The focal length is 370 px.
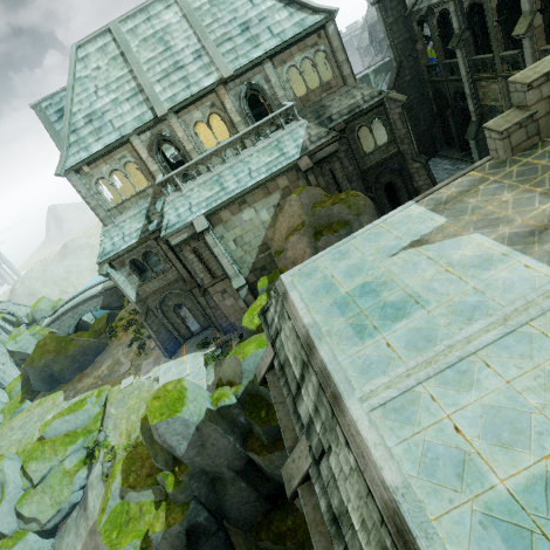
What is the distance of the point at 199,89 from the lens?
21639 millimetres

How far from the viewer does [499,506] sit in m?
4.49

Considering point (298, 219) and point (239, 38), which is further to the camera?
point (239, 38)

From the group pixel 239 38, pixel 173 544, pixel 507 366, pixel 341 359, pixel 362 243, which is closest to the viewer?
pixel 507 366

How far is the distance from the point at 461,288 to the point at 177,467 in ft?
45.6

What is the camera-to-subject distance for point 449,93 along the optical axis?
2991 centimetres

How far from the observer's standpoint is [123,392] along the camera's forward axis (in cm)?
2711

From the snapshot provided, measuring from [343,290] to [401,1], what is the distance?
30.5m

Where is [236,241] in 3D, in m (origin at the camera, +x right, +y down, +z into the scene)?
(-2.33, -2.13, 22.98)

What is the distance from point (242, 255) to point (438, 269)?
16.4 metres

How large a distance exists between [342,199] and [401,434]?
15638mm

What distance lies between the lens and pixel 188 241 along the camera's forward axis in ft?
73.3

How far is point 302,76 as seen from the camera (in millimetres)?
22709

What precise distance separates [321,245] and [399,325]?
12987mm

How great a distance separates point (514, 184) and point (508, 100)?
68.3ft

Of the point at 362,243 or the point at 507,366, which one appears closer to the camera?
the point at 507,366

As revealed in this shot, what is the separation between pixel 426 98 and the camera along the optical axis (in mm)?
32392

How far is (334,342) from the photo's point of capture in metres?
7.85

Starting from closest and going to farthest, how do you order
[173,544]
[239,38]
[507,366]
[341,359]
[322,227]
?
[507,366] < [341,359] < [173,544] < [322,227] < [239,38]

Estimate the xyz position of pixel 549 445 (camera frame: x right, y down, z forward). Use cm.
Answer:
(337, 207, 471)

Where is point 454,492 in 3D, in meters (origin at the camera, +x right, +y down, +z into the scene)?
(2.24, 2.69, 4.81)

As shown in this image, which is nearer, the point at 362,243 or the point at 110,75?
the point at 362,243

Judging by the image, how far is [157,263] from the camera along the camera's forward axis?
28343 mm
